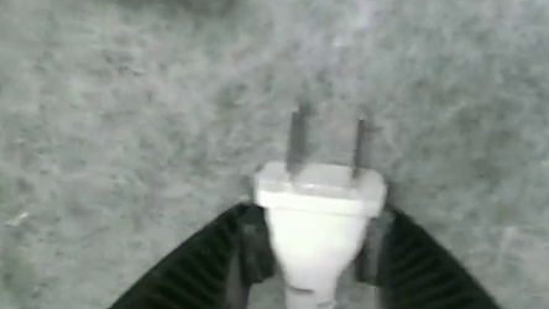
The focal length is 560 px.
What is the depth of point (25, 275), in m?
0.126
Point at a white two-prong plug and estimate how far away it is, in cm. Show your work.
Location: (320, 205)
Endpoints: (254, 197), (361, 243)
Size in the image = sqrt((361 - 254)^2 + (243 - 197)^2) = 116 px
Physical size ≈ 2.3 cm
Depth = focal length * physical size / size in the image = 560 * 2.3 / 116 = 11.1 cm
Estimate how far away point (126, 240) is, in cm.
12.3
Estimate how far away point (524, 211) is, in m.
0.124
